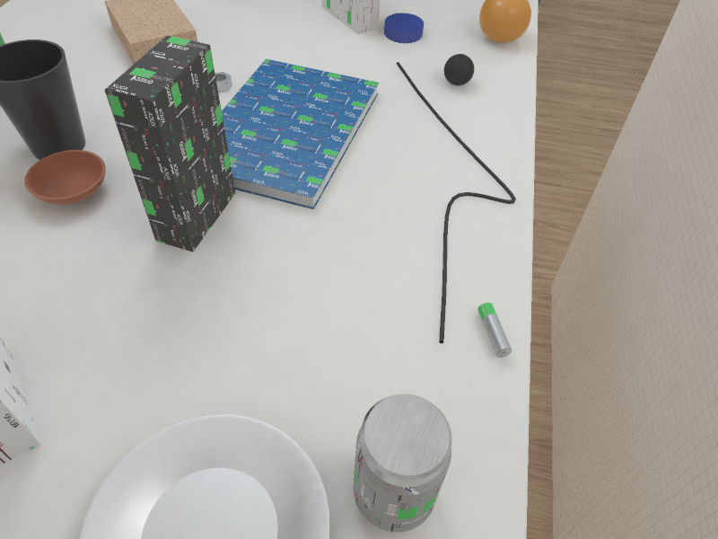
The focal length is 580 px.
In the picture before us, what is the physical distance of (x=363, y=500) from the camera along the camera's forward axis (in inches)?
15.23

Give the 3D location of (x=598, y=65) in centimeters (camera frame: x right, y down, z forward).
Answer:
(96.3, -82.2, 234.0)

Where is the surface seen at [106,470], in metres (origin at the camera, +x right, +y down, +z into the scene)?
(-0.186, 0.148, 0.429)

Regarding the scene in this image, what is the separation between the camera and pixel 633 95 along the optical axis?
220.3cm

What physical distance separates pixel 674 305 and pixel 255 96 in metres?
0.62

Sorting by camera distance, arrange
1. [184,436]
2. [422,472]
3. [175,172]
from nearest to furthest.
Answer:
[422,472], [184,436], [175,172]

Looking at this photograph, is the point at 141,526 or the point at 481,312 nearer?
the point at 141,526

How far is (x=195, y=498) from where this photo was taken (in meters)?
0.41

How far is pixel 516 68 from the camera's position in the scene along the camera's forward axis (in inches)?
32.03

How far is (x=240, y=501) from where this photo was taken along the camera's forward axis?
41.3cm

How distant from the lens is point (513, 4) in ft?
2.64

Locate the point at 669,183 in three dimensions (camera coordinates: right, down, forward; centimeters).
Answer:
(47.7, -13.2, 89.4)

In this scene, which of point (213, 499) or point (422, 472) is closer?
point (422, 472)

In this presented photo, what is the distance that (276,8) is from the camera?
90.7cm

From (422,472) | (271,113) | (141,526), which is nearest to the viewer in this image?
(422,472)

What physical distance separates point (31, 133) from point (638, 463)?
87.6 cm

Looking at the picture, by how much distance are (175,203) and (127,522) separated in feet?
0.87

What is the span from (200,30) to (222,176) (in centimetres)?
38.3

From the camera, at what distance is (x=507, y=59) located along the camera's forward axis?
2.719 ft

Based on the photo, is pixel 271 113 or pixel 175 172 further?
pixel 271 113

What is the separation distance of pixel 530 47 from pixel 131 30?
56.2 centimetres

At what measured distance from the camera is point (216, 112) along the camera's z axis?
540 millimetres

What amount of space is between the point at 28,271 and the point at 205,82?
247mm
